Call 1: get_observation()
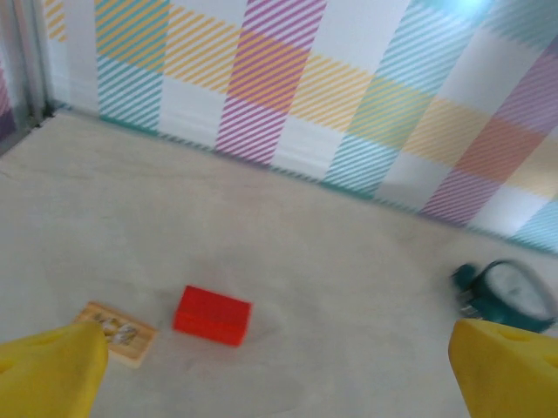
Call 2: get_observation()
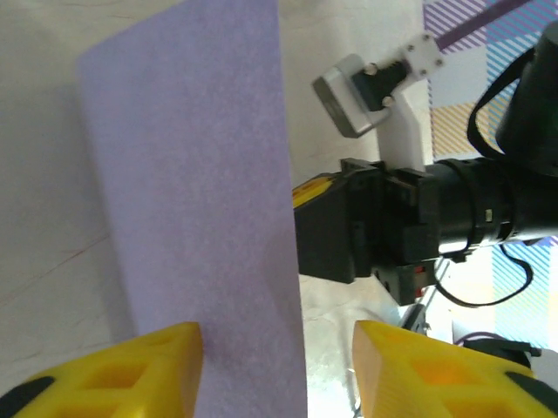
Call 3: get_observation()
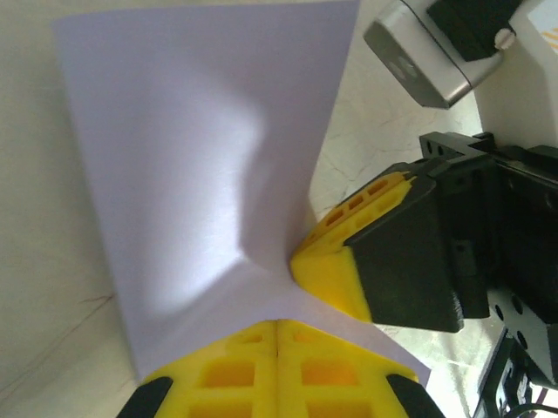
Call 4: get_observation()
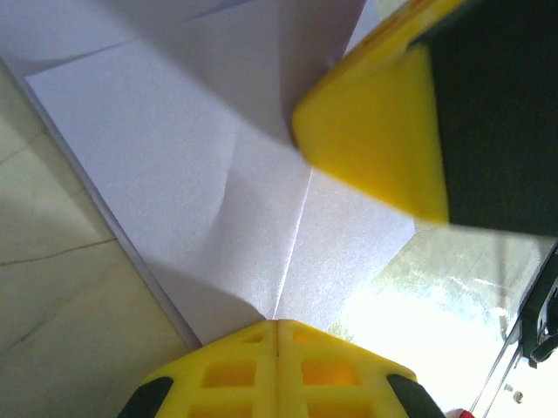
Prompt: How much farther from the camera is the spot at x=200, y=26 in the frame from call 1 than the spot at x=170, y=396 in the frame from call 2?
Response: 13.6 inches.

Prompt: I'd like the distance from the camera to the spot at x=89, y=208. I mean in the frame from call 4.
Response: 2.4 inches.

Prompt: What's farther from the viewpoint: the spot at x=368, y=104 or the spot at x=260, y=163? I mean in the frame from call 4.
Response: The spot at x=260, y=163.

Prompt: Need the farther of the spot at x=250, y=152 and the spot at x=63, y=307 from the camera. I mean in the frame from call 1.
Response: The spot at x=250, y=152.

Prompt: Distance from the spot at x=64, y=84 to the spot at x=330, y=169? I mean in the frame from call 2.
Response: 8.5 inches.

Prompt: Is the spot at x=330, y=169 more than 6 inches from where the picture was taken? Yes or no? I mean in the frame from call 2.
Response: Yes.

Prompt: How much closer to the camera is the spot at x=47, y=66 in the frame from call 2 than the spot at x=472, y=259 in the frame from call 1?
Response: 14.4 inches.

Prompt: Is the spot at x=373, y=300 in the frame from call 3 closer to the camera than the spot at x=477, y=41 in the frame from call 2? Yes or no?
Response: Yes.

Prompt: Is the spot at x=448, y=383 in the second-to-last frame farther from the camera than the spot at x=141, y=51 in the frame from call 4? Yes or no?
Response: Yes.

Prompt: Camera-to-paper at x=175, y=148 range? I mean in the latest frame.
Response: 2.7 inches.

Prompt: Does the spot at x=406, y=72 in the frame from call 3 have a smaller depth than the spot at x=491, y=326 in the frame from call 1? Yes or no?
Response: No.

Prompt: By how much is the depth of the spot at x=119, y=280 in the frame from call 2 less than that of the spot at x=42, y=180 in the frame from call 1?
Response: 8.6 inches.

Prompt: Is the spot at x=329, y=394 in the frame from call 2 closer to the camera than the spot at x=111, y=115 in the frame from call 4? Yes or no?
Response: No.

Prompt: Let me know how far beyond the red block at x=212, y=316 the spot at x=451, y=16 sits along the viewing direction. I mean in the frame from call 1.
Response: 4.1 inches.

